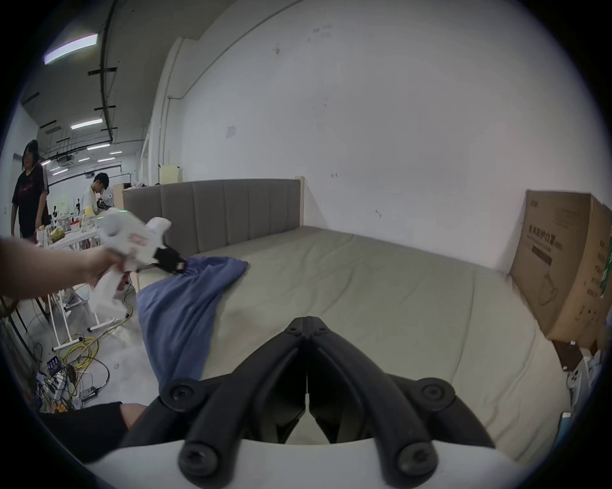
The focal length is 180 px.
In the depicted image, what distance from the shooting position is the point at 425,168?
0.812m

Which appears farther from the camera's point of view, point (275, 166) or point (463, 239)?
point (275, 166)

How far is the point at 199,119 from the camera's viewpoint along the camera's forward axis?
7.126ft

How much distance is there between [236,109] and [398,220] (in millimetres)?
2017

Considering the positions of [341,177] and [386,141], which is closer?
[386,141]

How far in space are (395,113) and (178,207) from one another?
126.3cm

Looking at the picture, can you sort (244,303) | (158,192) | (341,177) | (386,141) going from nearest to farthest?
(244,303), (158,192), (386,141), (341,177)

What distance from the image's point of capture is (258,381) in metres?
0.053

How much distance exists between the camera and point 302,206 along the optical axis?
1358mm

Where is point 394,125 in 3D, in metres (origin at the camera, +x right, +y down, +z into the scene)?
(0.523, -0.708, 0.839)

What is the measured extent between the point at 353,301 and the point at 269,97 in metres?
1.786

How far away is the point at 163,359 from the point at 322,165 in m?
1.314

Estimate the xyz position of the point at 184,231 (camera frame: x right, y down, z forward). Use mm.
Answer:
(-555, -59, 712)

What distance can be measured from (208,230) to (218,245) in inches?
3.83

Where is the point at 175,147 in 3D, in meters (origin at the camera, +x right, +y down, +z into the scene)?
(-2.749, -2.064, 2.821)

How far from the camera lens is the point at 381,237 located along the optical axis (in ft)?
3.533

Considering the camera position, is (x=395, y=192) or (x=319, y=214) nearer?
(x=395, y=192)

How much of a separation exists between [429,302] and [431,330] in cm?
13.6

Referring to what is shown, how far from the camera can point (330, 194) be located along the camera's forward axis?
4.046 feet

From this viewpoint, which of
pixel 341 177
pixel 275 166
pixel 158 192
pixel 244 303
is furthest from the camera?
pixel 275 166

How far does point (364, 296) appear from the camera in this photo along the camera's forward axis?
1.658 ft

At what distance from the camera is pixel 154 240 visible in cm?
27.1

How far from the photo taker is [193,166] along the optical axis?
2.533 metres
